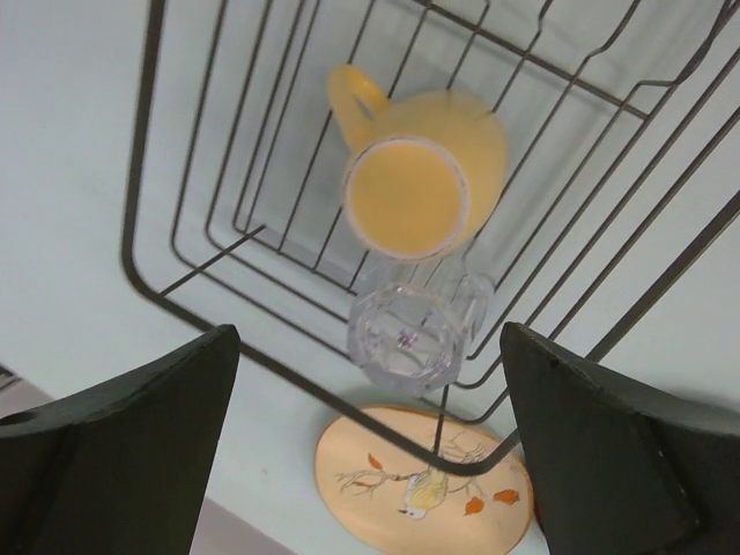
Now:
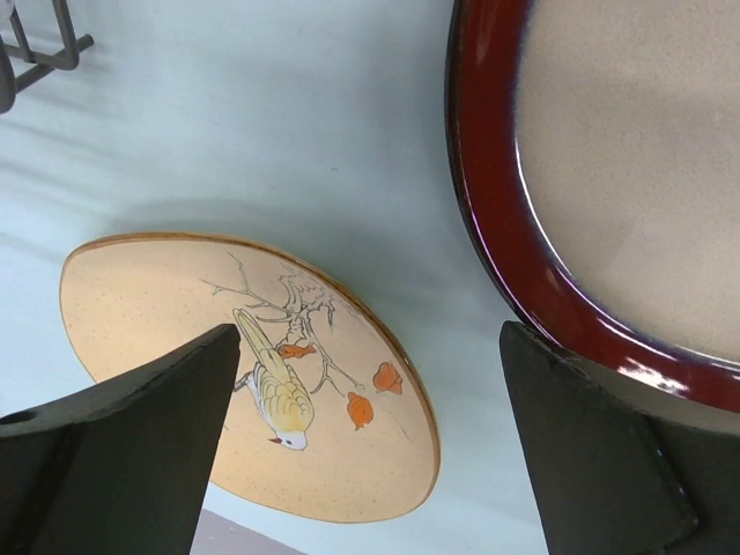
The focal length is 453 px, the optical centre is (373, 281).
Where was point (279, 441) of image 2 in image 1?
[405, 512]
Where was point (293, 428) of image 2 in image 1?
[421, 507]
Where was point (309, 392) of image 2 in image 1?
[448, 491]
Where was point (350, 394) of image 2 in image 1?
[474, 497]
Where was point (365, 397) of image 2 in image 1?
[483, 500]
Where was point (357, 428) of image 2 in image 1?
[466, 514]
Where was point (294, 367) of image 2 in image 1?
[449, 477]
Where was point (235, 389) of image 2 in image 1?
[397, 479]
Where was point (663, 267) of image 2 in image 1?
hidden
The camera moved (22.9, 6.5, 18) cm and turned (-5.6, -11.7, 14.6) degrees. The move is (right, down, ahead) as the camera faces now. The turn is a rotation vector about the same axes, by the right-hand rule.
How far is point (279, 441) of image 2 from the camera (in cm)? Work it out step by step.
Match in image 1: (405, 512)
Lens distortion: small
Corrected for the turn = (405, 512) rotated by (5.6, 11.7, -14.6) degrees = (549, 441)
Disparity in x = 549 - 279 = 270 px
Pixels from centre = 549 - 373 = 176 px
Depth = (focal length · move right - pixels from centre · move ahead) / disparity = (453 · 22.9 - 176 · 18) / 270 = (10373.7 - 3168) / 270 = 7205.7 / 270 = 26.7 cm
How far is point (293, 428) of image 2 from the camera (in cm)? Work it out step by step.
Match in image 1: (421, 507)
Lens distortion: small
Corrected for the turn = (421, 507) rotated by (5.6, 11.7, -14.6) degrees = (565, 434)
Disparity in x = 565 - 293 = 272 px
Pixels from centre = 565 - 373 = 192 px
Depth = (focal length · move right - pixels from centre · move ahead) / disparity = (453 · 22.9 - 192 · 18) / 272 = (10373.7 - 3456) / 272 = 6917.7 / 272 = 25.4 cm
